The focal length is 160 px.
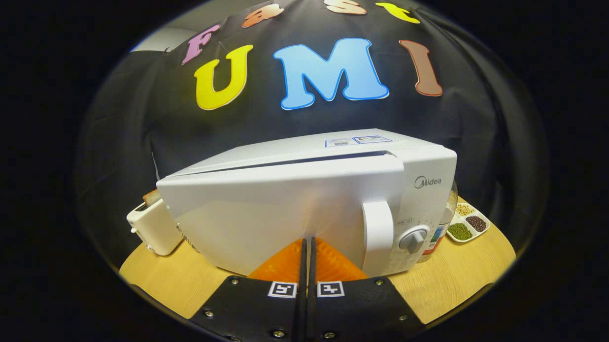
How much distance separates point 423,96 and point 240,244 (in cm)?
64.2

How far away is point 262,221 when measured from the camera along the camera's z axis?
0.14 metres

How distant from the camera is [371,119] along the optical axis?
1.445 ft

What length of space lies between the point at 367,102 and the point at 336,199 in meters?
0.44

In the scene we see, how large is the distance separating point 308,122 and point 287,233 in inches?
16.63

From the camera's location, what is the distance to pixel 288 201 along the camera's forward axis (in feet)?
0.42

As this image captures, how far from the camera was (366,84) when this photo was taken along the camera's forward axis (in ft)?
1.32

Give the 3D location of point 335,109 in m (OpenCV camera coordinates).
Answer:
(0.093, -0.216, 0.456)

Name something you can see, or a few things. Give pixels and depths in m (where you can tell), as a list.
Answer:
- control dial (414, 239): 0.134 m
- round wooden table (455, 278)
- bottle (442, 224): 0.158 m
- white microwave (308, 199): 0.125 m
- white toaster (152, 228)

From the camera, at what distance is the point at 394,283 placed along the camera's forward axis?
177 millimetres

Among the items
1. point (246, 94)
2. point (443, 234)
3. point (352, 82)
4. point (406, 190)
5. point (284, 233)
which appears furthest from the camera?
point (246, 94)

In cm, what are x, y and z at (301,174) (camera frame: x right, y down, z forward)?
(-0.2, 0.3, 11.8)

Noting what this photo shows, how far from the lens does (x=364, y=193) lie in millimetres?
116

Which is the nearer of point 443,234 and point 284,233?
point 284,233

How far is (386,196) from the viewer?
11.5 cm

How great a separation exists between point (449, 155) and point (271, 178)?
0.522ft

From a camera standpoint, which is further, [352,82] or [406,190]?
[352,82]

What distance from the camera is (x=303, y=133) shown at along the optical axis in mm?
504
